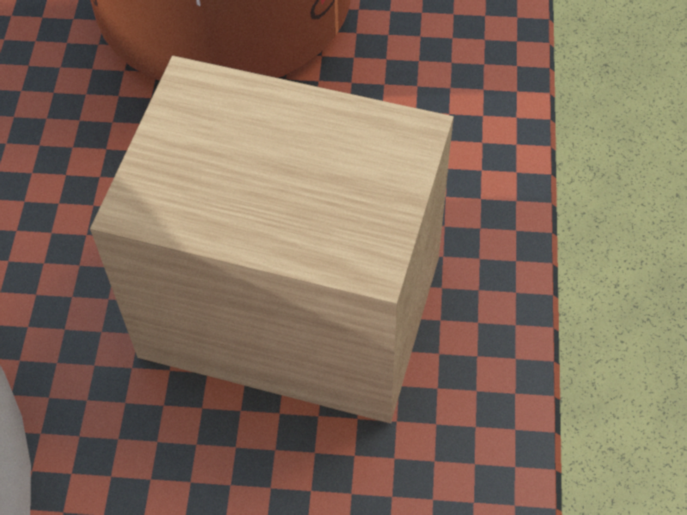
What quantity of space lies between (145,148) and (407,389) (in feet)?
0.32

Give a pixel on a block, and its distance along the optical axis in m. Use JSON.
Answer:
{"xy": [277, 234], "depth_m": 0.263}

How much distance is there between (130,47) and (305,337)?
0.13 meters

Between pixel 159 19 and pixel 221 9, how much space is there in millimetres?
20

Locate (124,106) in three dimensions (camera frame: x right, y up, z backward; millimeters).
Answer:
(-68, 47, -365)

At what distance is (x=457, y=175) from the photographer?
1.147ft

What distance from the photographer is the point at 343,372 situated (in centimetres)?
29.0

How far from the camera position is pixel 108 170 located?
35.3 centimetres

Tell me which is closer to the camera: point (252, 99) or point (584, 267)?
point (252, 99)

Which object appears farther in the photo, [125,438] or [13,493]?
[125,438]

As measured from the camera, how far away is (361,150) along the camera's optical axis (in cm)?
27.5

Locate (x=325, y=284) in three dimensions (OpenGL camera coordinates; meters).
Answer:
(-0.004, -0.006, -0.256)

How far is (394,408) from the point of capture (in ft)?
1.01

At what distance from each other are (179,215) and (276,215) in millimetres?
22

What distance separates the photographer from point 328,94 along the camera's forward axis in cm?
28.3

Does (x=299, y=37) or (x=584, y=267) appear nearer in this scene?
(x=299, y=37)

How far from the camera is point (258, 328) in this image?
0.928ft

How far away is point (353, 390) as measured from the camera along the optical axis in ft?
0.98
